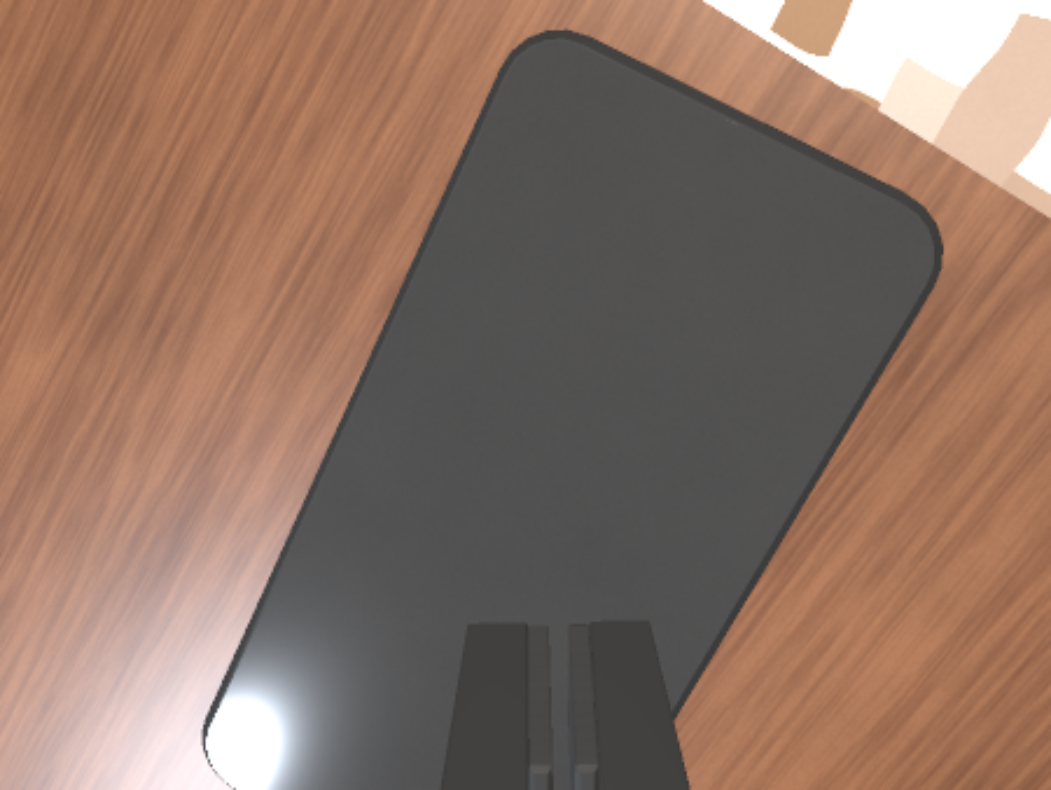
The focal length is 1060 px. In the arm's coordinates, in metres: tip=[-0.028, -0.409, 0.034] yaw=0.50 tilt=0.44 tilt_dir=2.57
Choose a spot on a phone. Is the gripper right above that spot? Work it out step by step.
Phone: at (566, 426)
Where the gripper would land: (626, 492)
Offset right in the image ≈ -0.010 m
Offset up in the image ≈ 0.010 m
Image right, in the arm's axes = (cos(yaw), sin(yaw)) = (cos(0.50), sin(0.50)) = (0.878, 0.479)
Image up, in the arm's axes = (-sin(yaw), cos(yaw)) = (-0.479, 0.878)
Move = offset right * image right + offset up * image up = -0.010 * (0.878, 0.479) + 0.010 * (-0.479, 0.878) = (-0.014, 0.004) m
Goal = tip + move = (-0.028, -0.409) + (-0.014, 0.004) = (-0.042, -0.405) m
Length of the move = sqrt((-0.014)^2 + 0.004^2) = 0.015 m
Lined up (within 0.02 m)? 0.015 < 0.02, so yes
